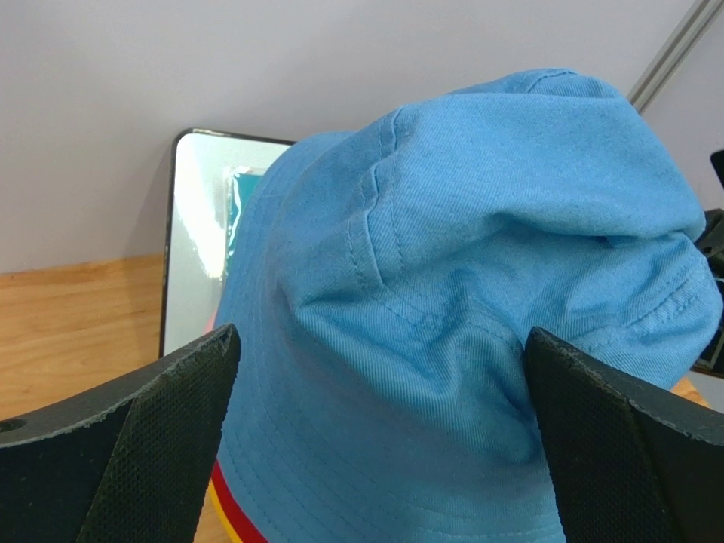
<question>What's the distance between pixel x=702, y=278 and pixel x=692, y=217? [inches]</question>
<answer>0.8 in</answer>
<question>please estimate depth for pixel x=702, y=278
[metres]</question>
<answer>0.138 m</answer>
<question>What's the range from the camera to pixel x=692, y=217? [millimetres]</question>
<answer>143 mm</answer>
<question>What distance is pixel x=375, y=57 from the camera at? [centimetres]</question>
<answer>58.1 cm</answer>
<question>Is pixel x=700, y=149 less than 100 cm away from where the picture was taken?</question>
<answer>Yes</answer>
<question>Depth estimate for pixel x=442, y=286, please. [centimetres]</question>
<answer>13.3 cm</answer>
